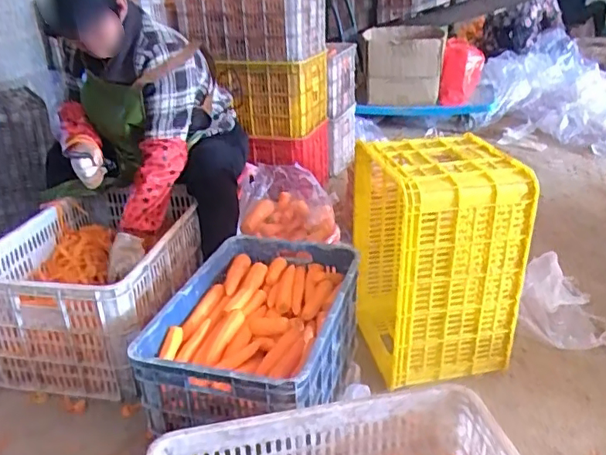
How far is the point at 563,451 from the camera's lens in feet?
3.815

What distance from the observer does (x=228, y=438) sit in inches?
34.24

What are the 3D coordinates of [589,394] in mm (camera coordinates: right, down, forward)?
(692, 402, 1337)

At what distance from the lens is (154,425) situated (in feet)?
3.648

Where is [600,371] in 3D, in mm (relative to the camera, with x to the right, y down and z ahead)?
(751, 364, 1398)

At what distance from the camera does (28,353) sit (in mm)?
1334

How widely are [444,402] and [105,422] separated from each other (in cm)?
79.7

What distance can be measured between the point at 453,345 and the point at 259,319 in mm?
456

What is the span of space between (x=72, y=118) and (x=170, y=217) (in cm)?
43.4

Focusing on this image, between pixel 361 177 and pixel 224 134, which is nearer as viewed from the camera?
pixel 361 177

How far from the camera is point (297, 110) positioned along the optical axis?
218.5 cm

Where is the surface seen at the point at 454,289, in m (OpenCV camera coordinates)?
(0.334, 0.138, 1.224)

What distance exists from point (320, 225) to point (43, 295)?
29.74 inches

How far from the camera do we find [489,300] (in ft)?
4.123

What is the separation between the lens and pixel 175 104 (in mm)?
1551

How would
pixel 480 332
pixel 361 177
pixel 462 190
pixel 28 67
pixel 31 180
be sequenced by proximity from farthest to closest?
pixel 28 67, pixel 31 180, pixel 361 177, pixel 480 332, pixel 462 190

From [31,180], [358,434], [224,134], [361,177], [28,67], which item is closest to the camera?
[358,434]

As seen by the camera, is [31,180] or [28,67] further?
[28,67]

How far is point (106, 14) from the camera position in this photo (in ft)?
4.925

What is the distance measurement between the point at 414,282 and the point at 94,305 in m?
0.706

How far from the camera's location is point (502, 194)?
1153 millimetres

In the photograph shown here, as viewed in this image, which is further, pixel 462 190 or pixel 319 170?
pixel 319 170

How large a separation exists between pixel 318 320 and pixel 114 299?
17.97 inches
